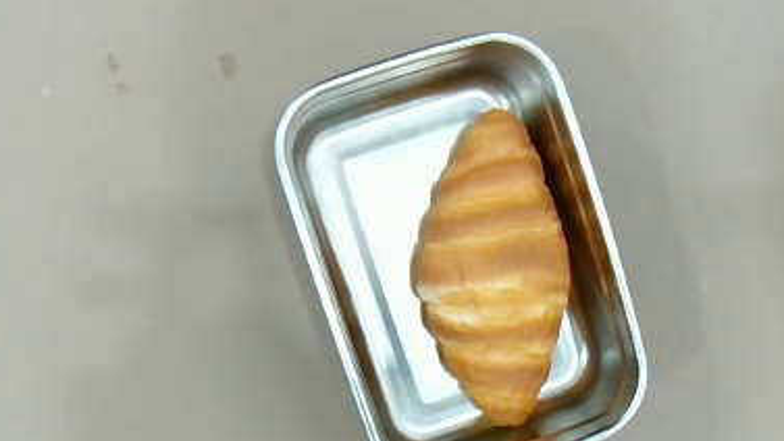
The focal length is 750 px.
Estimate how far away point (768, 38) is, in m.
0.35
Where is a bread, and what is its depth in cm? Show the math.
Position in the image: (491, 277)
Endpoints: (453, 148), (534, 404)
Apparent size = √((534 − 453)² + (404 − 148)²) = 269 px
True size ≈ 12.5 cm
Depth = focal length × true size / apparent size = 750 × 12.5 / 269 = 34.9 cm
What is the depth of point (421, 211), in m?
0.36
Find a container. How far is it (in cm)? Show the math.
Position in the image: (367, 140)
Endpoints: (322, 309), (607, 215)
Apparent size = √((607 − 322)² + (309 − 215)²) = 300 px
True size ≈ 13.5 cm
Depth = focal length × true size / apparent size = 750 × 13.5 / 300 = 33.8 cm
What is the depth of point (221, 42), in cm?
35.0
